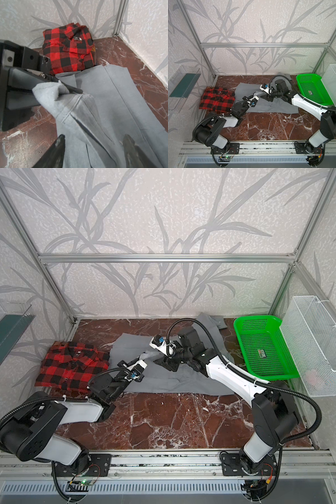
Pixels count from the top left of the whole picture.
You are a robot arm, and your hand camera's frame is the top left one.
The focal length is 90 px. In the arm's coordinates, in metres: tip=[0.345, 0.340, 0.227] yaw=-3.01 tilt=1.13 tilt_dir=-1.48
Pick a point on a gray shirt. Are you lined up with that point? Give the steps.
Gray shirt: at (114, 102)
Where the gripper would land, going straight down: (85, 154)
Offset right in the picture ≈ 0.106 m
Offset up in the picture ≈ 0.153 m
Picture right, in the arm's axes = (cos(yaw), sin(yaw)) = (cos(-3.01), sin(-3.01)) = (-0.991, -0.131)
Picture up, in the arm's axes = (-sin(yaw), cos(yaw)) = (0.131, -0.991)
Move = offset right × picture right + offset up × picture up = 0.106 × (-0.991, -0.131) + 0.153 × (0.131, -0.991) = (-0.085, -0.166) m
Target = tip + move = (0.345, 0.340) + (-0.085, -0.166) = (0.260, 0.174) m
Distance to move = √((-0.085)² + (-0.166)²) = 0.186 m
Lined up (within 0.02 m)? 0.186 ≥ 0.02, so no
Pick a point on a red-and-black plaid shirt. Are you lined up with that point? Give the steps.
Red-and-black plaid shirt: at (68, 49)
Where the gripper would land, going straight down: (85, 154)
Offset right in the picture ≈ -0.089 m
Offset up in the picture ≈ 0.342 m
Picture right, in the arm's axes = (cos(yaw), sin(yaw)) = (cos(-3.01), sin(-3.01)) = (-0.991, -0.131)
Picture up, in the arm's axes = (-sin(yaw), cos(yaw)) = (0.131, -0.991)
Move = offset right × picture right + offset up × picture up = -0.089 × (-0.991, -0.131) + 0.342 × (0.131, -0.991) = (0.133, -0.327) m
Target = tip + move = (0.345, 0.340) + (0.133, -0.327) = (0.478, 0.013) m
Distance to move = √(0.133² + (-0.327)²) = 0.353 m
Lined up (within 0.02 m)? 0.353 ≥ 0.02, so no
